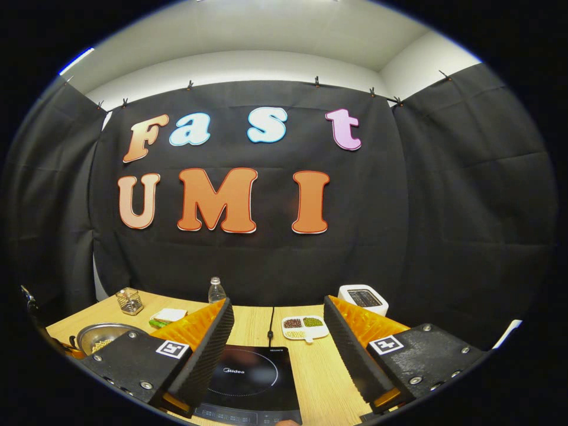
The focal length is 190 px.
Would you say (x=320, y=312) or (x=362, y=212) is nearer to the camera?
(x=320, y=312)

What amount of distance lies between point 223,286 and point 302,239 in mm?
430

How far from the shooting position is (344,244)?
0.820m

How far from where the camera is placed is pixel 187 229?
0.748m

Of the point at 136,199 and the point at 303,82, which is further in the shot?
the point at 303,82

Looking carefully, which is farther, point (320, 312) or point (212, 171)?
point (212, 171)

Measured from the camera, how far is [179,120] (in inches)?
29.92

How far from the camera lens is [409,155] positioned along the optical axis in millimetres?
855

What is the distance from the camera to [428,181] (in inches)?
30.00

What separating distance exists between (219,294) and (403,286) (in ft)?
3.029

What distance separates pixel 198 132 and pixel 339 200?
2.514 feet

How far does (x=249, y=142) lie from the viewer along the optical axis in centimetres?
79.5

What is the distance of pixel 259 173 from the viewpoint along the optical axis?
0.792 m

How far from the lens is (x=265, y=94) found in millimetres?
815

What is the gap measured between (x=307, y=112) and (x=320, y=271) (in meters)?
0.882

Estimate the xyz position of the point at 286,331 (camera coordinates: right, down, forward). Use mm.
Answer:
(13, 444, 511)

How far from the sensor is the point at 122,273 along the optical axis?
0.699 meters

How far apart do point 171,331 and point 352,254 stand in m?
0.851

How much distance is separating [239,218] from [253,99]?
27.62 inches

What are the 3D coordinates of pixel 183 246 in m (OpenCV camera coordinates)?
(-0.448, 0.169, 0.751)

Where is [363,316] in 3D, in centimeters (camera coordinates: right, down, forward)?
(5.5, 7.8, 10.1)
